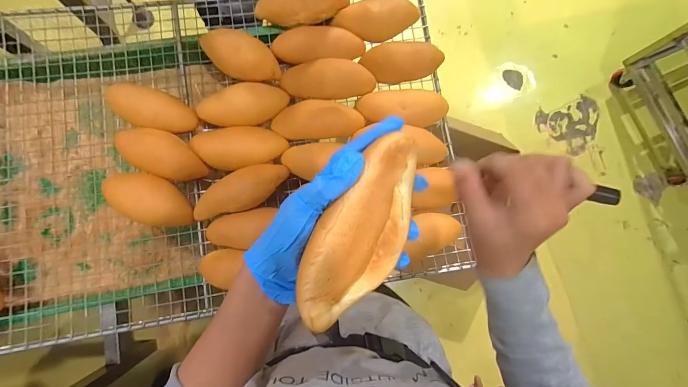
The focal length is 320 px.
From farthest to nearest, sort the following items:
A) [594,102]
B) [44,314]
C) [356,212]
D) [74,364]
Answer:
[594,102] → [74,364] → [44,314] → [356,212]

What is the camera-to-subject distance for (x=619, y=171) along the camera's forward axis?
1.517 meters

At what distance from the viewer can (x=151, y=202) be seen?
47.8cm

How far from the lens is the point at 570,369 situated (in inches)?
11.16

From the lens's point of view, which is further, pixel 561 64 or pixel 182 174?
pixel 561 64

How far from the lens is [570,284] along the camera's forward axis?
5.784 feet

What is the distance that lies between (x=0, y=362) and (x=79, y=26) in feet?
5.184

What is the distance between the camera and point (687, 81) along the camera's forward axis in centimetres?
140.5

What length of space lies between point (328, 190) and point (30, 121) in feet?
2.116

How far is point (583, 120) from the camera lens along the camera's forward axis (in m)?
1.568

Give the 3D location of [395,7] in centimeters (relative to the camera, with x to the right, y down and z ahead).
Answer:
(8.6, -31.1, 53.3)

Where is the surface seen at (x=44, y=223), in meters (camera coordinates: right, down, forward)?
(-0.530, 0.054, 0.563)

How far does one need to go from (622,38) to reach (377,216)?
6.461 feet

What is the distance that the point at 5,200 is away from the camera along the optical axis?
0.585m

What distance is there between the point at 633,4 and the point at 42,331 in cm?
230.5

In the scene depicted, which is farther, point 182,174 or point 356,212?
point 182,174

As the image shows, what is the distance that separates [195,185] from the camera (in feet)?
1.696

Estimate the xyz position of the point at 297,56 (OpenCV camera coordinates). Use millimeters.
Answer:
(-80, -235, 546)

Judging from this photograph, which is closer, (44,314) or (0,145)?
(44,314)

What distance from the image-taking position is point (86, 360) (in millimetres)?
1279

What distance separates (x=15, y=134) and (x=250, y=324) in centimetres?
61.5

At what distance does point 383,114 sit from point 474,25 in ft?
4.912

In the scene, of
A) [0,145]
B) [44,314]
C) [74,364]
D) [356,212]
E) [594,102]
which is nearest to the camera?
[356,212]
